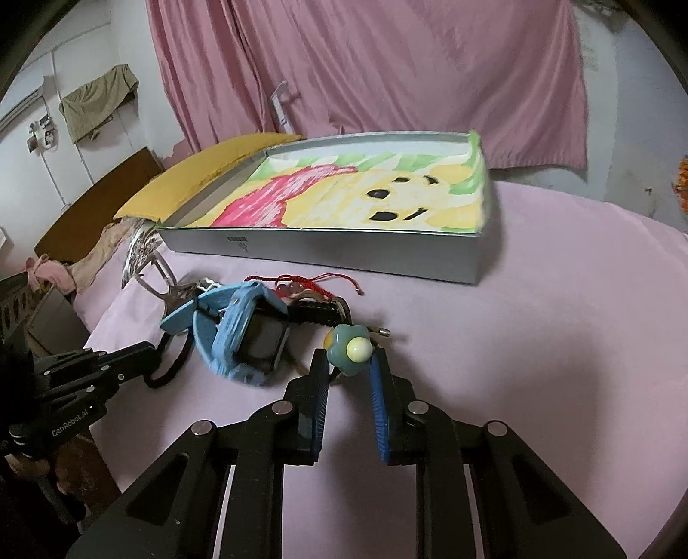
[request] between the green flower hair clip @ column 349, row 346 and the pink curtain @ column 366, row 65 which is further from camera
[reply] pink curtain
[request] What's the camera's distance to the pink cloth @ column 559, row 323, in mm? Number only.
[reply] 112
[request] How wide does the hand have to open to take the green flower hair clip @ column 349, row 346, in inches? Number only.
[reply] 0.7
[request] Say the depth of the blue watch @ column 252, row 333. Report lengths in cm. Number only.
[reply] 12.1
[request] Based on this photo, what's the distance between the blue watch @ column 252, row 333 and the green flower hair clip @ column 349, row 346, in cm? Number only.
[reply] 5.0
